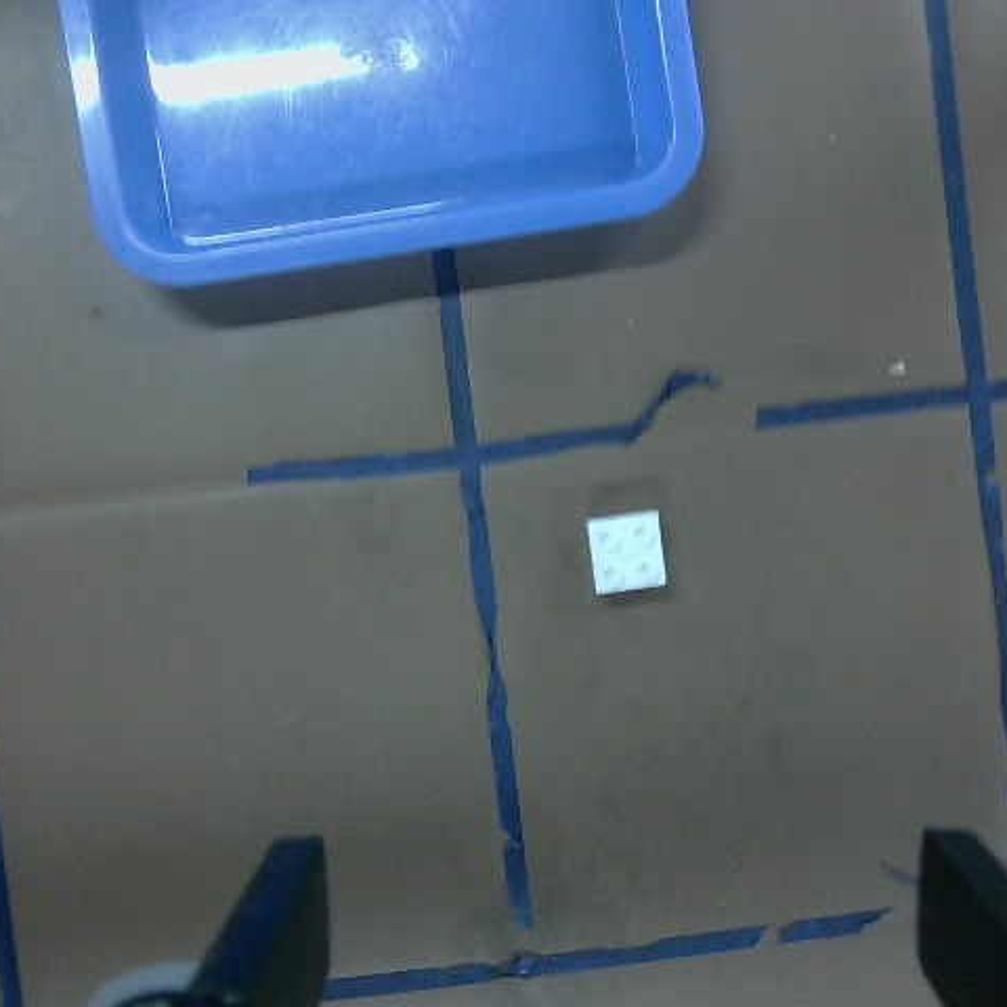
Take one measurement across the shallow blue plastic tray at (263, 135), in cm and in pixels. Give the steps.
Actual span ≈ 26.4 cm
Edge pixels: (84, 142), (701, 142)
Span in the image = 701 - 84 = 617 px
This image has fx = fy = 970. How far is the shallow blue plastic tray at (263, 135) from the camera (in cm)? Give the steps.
Distance = focal length × actual span / span in the image = 970 × 26.4 / 617 = 41.5 cm
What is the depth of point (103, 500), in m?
0.45
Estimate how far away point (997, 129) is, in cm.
45.1
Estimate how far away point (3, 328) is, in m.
0.45
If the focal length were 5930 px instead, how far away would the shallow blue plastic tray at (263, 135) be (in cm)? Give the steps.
Distance = focal length × actual span / span in the image = 5930 × 26.4 / 617 = 253.7 cm
